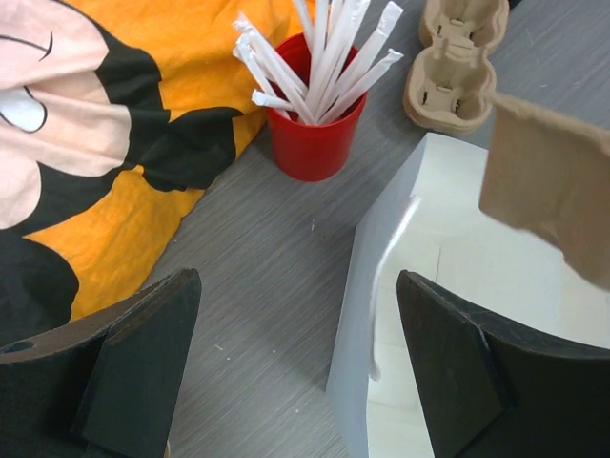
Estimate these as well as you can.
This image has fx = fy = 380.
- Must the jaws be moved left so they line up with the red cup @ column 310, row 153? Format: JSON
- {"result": false}
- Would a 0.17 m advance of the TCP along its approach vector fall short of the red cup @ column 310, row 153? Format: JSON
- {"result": true}
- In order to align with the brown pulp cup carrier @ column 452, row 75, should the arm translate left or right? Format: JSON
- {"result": "right"}
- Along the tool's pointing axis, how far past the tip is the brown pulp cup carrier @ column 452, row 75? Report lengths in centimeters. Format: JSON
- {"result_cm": 38.5}
